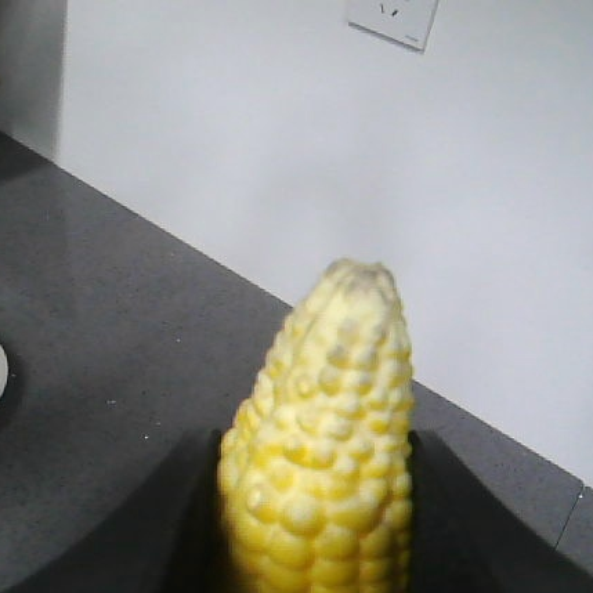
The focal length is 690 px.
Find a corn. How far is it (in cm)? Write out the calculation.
Location: (313, 480)
Opposite edges: (219, 461), (405, 463)
Size in pixels = sqrt((405 - 219)^2 + (463 - 461)^2) = 186 px
Real size ≈ 2.9 cm
Distance = focal length * real size / size in pixels = 690 * 2.9 / 186 = 10.8 cm
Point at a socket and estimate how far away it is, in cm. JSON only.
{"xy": [402, 21], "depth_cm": 66.8}
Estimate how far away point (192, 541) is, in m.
0.09
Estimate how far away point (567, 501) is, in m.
0.73
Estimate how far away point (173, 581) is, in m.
0.08
